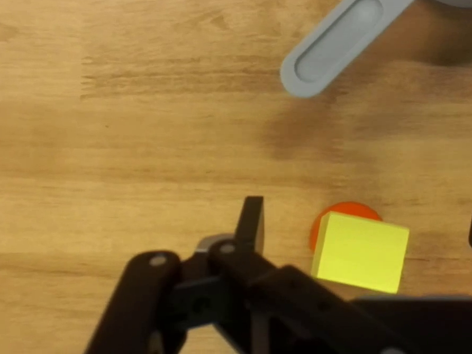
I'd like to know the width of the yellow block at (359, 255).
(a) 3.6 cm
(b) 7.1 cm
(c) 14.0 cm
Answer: (a)
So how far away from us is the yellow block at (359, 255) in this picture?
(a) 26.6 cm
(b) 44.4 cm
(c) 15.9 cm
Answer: (c)
